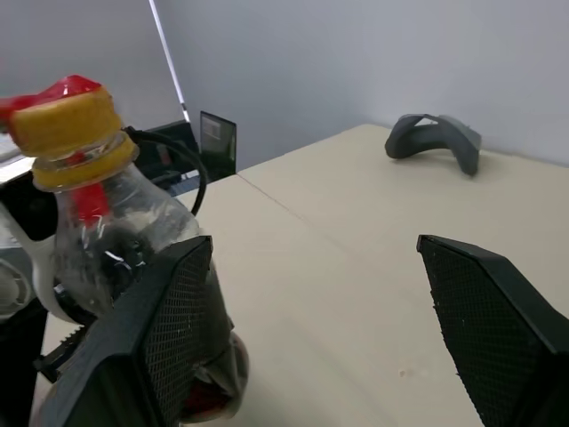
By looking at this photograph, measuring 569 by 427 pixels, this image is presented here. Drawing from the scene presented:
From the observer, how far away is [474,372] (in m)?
0.075

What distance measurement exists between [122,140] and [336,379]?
11.10 inches

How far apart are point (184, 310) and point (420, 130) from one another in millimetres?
639

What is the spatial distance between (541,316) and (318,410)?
0.897 ft

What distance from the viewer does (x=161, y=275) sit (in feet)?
0.242

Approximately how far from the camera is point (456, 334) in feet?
0.269

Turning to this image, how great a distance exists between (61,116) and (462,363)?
119mm

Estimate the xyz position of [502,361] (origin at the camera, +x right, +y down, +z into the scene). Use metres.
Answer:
(0.042, 0.028, 0.066)

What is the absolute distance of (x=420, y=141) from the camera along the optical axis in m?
0.638

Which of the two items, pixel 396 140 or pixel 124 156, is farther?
pixel 396 140

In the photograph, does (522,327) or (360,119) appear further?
(360,119)

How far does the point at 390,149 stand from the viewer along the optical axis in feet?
2.143

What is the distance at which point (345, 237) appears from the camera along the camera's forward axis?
1.625 ft

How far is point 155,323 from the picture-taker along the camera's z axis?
6.3 cm

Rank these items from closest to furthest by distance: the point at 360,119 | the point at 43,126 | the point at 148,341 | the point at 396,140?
the point at 148,341, the point at 43,126, the point at 396,140, the point at 360,119

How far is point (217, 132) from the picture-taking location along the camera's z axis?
96.3 centimetres

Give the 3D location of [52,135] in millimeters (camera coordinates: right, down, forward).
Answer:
(-63, -22, 96)

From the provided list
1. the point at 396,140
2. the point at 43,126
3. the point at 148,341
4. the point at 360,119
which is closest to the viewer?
the point at 148,341

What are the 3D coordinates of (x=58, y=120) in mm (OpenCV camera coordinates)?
(-60, -26, 95)

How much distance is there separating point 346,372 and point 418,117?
0.455 metres

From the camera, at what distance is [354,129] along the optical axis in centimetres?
85.7

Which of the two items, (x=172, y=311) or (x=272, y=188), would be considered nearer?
(x=172, y=311)

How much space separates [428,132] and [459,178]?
0.103m
